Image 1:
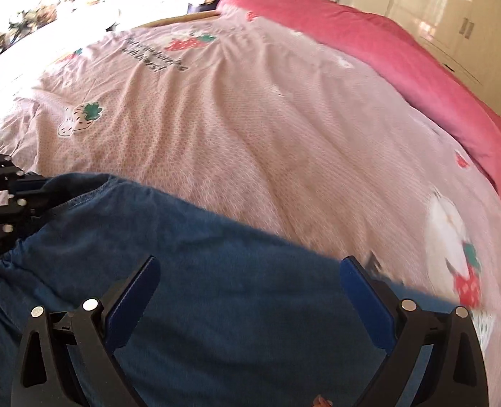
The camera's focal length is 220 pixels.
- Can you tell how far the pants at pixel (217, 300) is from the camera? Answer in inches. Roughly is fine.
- The pants at pixel (217, 300) sits 5 in from the camera.
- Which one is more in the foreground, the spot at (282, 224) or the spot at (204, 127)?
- From the camera's viewpoint, the closer of the spot at (282, 224) and the spot at (204, 127) is the spot at (282, 224).
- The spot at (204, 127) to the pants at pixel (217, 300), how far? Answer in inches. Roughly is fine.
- Between the spot at (204, 127) and the pants at pixel (217, 300), the distance is 6 in.
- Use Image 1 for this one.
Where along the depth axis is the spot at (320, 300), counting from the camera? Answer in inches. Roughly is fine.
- Measured from the camera, the spot at (320, 300) is 5 in away.
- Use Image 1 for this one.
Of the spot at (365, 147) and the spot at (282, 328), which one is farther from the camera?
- Of the spot at (282, 328) and the spot at (365, 147), the one farther from the camera is the spot at (365, 147).
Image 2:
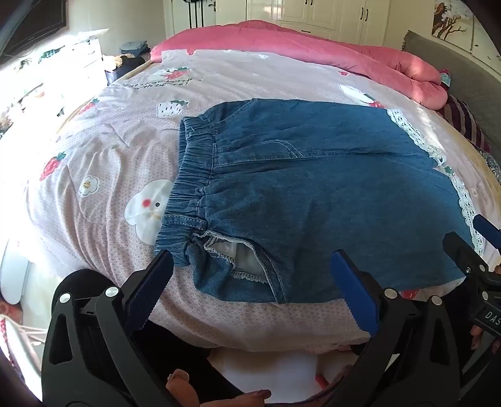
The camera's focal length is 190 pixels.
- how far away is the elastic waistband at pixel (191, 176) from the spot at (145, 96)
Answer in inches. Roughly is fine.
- From the spot at (145, 96) to the elastic waistband at pixel (191, 176) it is 15 in.
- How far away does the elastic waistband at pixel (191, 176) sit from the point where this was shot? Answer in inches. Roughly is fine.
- The distance from the camera to the elastic waistband at pixel (191, 176) is 8 in.
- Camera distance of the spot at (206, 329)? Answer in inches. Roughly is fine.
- The z-distance from the camera to the spot at (206, 329) is 6 in.
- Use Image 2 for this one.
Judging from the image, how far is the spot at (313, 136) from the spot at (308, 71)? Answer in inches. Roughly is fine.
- Taking depth into account, the spot at (313, 136) and the spot at (308, 71) are 18 in apart.
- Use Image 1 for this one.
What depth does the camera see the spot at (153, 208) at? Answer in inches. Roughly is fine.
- The distance from the camera to the spot at (153, 208) is 6 in.
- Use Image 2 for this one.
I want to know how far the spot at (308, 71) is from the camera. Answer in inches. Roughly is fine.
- The camera sees the spot at (308, 71) at a depth of 21 in.
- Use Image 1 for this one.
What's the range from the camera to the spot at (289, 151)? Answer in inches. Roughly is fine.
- The spot at (289, 151) is at a depth of 8 in.
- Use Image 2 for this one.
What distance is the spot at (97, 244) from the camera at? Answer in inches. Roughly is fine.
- The depth of the spot at (97, 244) is 7 in.
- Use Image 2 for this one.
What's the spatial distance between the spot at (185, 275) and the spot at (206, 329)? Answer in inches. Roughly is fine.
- The spot at (206, 329) lies at a distance from the spot at (185, 275) of about 2 in.
